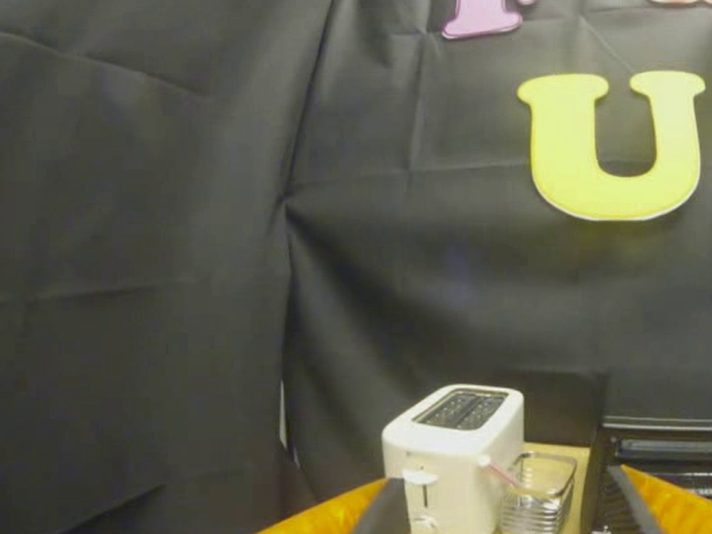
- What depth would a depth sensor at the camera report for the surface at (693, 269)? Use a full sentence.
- In this image, the depth of the surface at (693, 269) is roughly 56.7 cm.
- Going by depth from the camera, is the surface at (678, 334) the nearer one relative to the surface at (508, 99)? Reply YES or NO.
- YES.
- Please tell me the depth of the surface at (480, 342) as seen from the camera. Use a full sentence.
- From where the picture was taken, the surface at (480, 342) is about 77.8 cm away.
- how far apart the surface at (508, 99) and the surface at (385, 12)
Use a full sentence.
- The 3D distance between the surface at (508, 99) and the surface at (385, 12) comes to 50.3 cm.
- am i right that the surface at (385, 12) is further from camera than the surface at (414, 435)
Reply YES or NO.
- YES.
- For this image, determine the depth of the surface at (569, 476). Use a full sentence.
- The surface at (569, 476) sits 41.7 cm from the camera.
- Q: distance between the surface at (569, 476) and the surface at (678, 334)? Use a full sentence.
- In the real scene, the surface at (569, 476) and the surface at (678, 334) are separated by 37.4 cm, point to point.
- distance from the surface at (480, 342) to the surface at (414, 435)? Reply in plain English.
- Straight-line distance, the surface at (480, 342) to the surface at (414, 435): 37.6 cm.
